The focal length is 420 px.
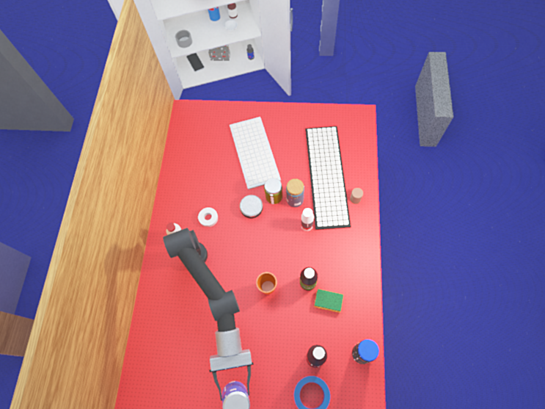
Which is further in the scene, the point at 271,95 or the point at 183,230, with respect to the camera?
the point at 271,95

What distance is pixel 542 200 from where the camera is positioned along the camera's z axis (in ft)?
7.531

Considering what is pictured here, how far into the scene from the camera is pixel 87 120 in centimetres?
264.6

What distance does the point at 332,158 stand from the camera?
64.74 inches

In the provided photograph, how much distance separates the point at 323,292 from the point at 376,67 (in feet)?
5.902

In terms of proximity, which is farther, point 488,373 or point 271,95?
point 271,95

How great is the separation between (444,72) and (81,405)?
2232 millimetres

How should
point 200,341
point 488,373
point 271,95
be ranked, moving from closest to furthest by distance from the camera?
point 200,341
point 488,373
point 271,95

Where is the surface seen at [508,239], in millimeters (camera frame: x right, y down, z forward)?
(1240, 181, 2219)

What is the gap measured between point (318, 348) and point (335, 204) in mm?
575

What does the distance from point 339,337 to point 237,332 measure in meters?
0.384

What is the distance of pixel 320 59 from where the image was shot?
2.748 meters

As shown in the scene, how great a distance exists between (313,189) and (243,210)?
10.81 inches

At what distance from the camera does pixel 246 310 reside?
144.8 cm

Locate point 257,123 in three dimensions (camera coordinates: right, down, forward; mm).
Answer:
(-63, -328, 1725)

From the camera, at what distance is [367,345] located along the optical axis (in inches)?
49.01

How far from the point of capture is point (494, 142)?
2.448m

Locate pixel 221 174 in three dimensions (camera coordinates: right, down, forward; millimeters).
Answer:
(-198, -118, 1660)

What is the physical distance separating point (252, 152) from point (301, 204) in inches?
11.52

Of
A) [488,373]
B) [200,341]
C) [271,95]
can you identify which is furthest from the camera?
[271,95]

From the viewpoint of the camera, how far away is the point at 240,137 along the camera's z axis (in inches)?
67.18

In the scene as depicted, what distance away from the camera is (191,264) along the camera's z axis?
121.7 cm
